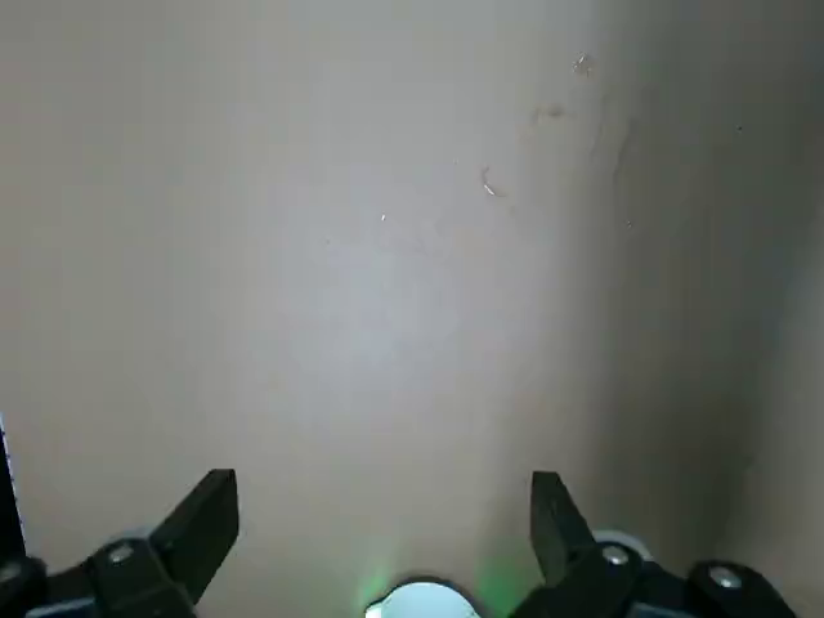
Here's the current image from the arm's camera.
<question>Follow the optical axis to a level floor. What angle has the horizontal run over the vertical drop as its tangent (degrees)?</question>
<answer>17°</answer>
